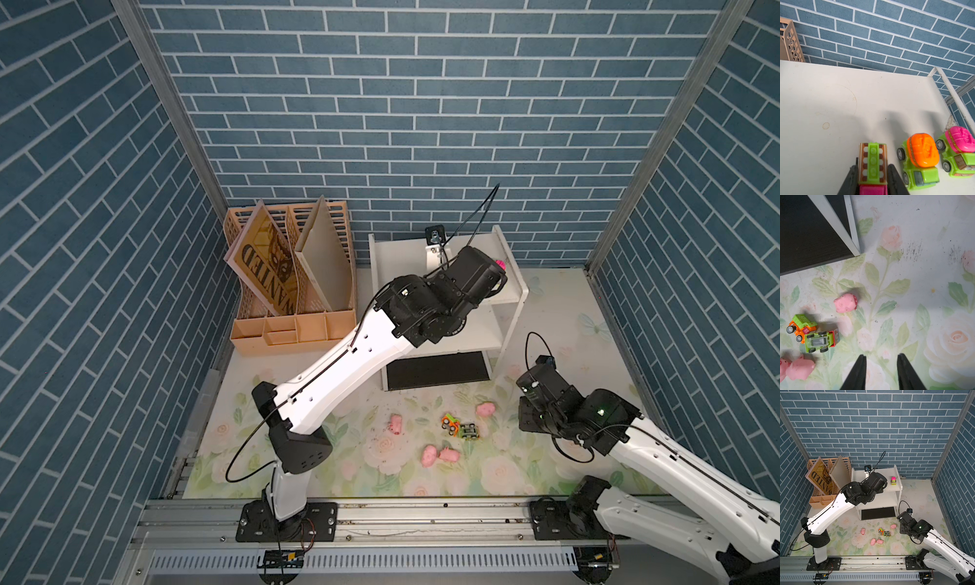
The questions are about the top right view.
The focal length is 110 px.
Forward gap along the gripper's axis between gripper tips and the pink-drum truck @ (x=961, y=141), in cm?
Estimated 3.0 centimetres.
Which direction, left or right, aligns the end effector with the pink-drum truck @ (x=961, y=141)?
Right, no doubt.
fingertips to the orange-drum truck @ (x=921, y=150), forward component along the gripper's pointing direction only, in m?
I'd say 0.011 metres.
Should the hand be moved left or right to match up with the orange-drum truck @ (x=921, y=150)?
Should be right.
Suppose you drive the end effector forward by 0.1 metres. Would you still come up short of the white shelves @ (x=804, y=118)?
No.
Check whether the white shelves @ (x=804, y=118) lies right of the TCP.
No.
